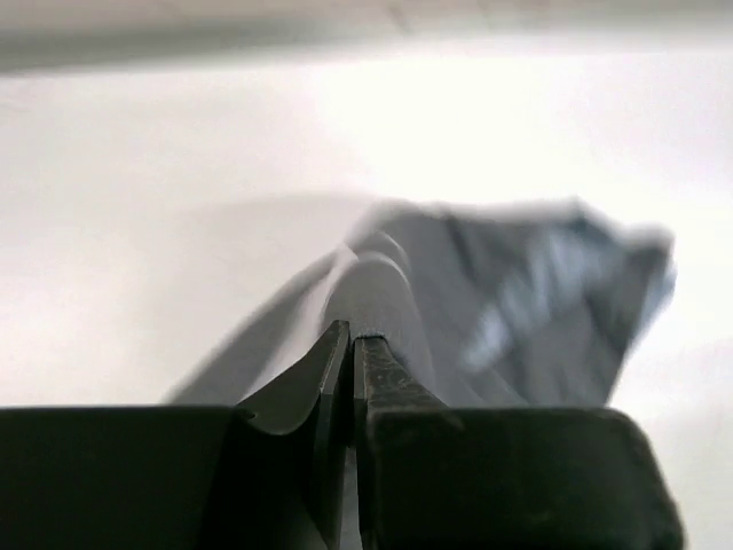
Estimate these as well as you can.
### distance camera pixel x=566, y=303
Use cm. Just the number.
35.2

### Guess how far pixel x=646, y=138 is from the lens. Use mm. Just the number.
412

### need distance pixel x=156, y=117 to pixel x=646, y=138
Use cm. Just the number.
44.1

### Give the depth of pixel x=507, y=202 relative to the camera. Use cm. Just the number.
38.2

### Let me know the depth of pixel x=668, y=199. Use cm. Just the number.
39.7

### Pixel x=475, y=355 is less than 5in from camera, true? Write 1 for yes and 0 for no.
0

